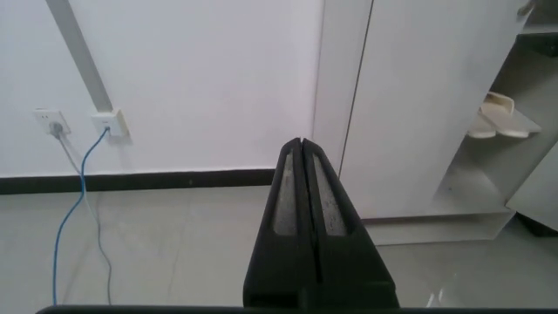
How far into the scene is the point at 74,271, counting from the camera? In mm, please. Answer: 779
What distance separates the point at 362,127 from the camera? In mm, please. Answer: 554
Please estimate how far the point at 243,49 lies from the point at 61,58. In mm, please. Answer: 448
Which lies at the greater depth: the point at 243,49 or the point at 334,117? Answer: point at 243,49
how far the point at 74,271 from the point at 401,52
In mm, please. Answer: 955
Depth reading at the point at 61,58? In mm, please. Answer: 697
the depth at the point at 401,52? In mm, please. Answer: 463
